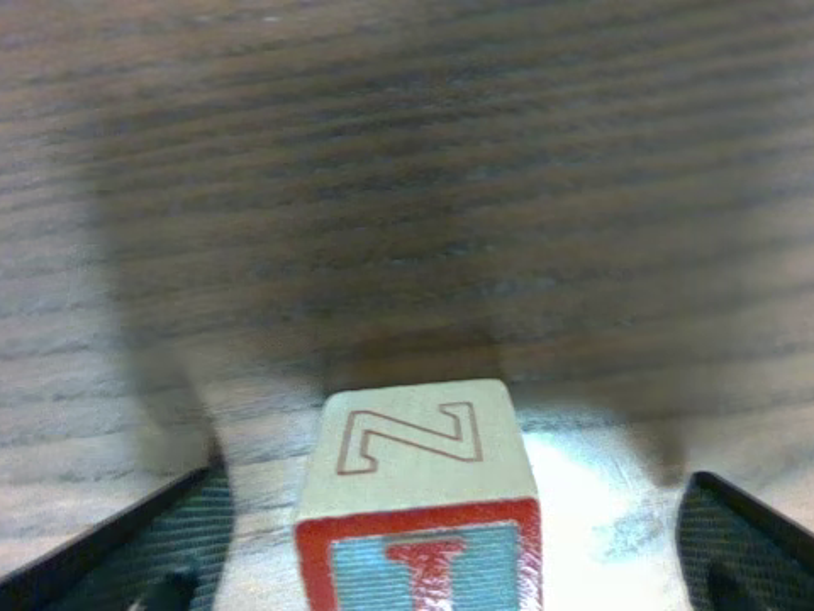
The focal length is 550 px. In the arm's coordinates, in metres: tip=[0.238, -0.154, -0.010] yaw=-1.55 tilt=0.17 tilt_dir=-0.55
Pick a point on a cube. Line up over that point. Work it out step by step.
Cube: at (418, 520)
Where the gripper would land: (442, 485)
Offset right in the image ≈ -0.005 m
Offset up in the image ≈ 0.019 m, after correcting for the viewing angle (in raw pixels, the point is below the landing spot)
Image right, in the arm's axes = (cos(yaw), sin(yaw)) = (cos(-1.55), sin(-1.55)) = (0.021, -1.000)
Image up, in the arm's axes = (-sin(yaw), cos(yaw)) = (1.000, 0.021)
Move = offset right * image right + offset up * image up = -0.005 * (0.021, -1.000) + 0.019 * (1.000, 0.021) = (0.019, 0.005) m
Goal = tip + move = (0.238, -0.154) + (0.019, 0.005) = (0.257, -0.149) m
Distance to move = sqrt(0.019^2 + 0.005^2) = 0.01965 m
Lined up to begin with (within 0.02 m)? 0.01965 < 0.02, so yes
